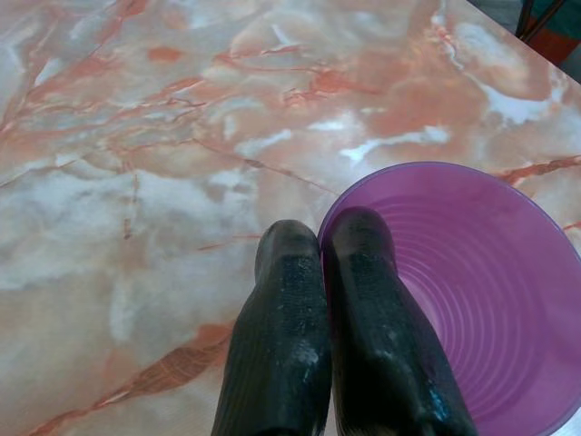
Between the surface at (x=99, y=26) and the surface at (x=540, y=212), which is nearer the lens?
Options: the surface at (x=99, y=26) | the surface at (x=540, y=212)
the surface at (x=540, y=212)

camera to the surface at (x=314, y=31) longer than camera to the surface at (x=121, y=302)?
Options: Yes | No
Yes

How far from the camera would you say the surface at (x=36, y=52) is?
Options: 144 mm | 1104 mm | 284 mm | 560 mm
284 mm

